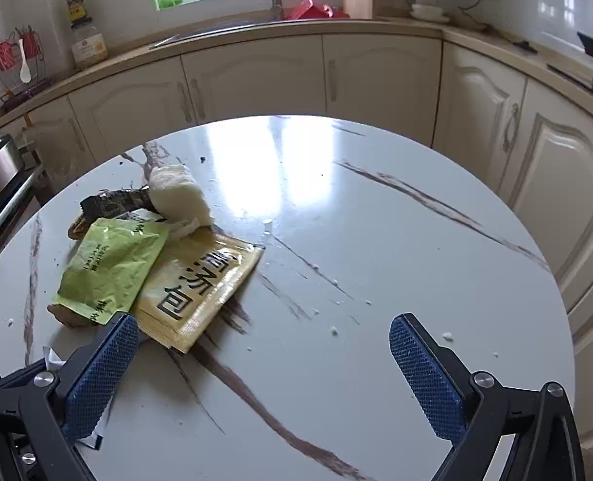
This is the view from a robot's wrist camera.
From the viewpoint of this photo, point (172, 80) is 77.5 cm away.
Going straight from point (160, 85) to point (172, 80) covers 4.4 cm.
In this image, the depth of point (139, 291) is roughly 16.9 cm.
